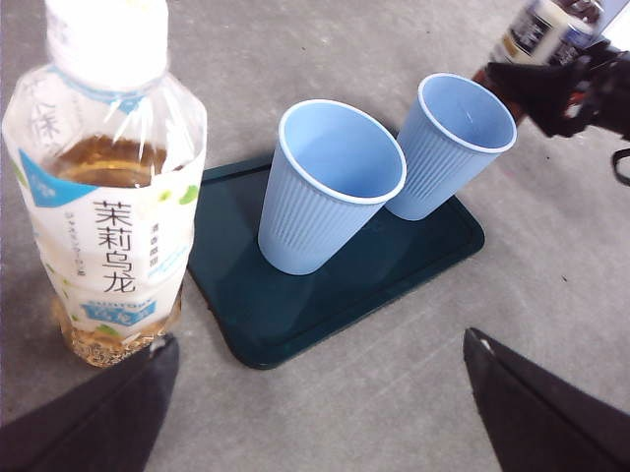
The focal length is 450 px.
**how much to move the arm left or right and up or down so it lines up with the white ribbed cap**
Needs 5.6 cm to the left and 7.7 cm up to point at the white ribbed cap.

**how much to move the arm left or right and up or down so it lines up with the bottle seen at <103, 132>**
Needs 6.5 cm to the left and 5.4 cm up to point at the bottle seen at <103, 132>.

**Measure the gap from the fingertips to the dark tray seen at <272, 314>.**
Something like 19.6 cm.

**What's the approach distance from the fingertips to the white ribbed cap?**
The white ribbed cap is 2.1 cm ahead.

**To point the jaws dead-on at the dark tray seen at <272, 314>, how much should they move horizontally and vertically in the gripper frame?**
To line the gripper up with the dark tray seen at <272, 314> in its own frame, it should move 3.6 cm to the left and 9.0 cm down.

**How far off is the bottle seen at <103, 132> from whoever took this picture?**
It's about 13.2 cm away.

